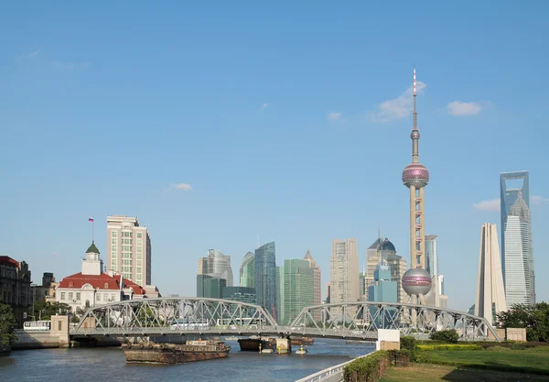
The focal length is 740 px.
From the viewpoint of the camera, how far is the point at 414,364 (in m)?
73.4

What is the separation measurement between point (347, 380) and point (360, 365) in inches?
51.1

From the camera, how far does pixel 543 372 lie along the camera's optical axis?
208 ft

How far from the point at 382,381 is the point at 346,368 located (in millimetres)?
4875

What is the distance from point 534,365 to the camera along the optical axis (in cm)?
7225

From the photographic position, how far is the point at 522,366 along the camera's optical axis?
225 ft

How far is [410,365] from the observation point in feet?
233

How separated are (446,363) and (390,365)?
8.20m

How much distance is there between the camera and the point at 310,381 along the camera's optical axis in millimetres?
45844

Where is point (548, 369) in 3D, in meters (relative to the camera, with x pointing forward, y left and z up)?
(66.06, -24.60, -16.01)

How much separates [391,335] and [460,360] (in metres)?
9.58

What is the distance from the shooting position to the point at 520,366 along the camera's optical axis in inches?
2687

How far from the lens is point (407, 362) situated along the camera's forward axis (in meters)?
71.6

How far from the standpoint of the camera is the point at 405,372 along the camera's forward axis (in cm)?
6284

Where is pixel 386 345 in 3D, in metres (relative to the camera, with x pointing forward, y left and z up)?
(73.56, -11.20, -15.45)

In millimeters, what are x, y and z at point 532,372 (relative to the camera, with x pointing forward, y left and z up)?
(63938, -22453, -15737)
